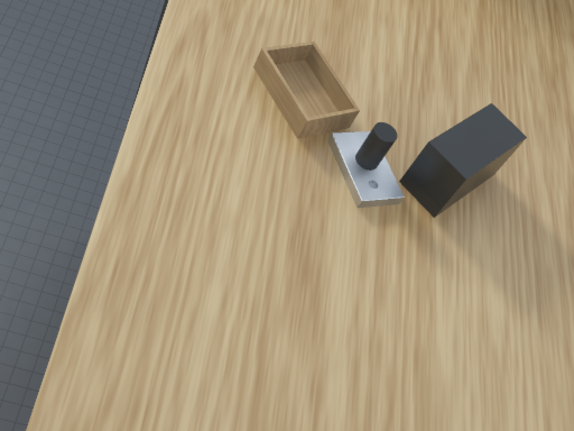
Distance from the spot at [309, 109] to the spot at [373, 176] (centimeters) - 8 centimeters
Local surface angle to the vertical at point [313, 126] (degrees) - 0 deg
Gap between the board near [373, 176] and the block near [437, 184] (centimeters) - 1 centimeter
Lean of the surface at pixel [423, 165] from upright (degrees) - 0 deg
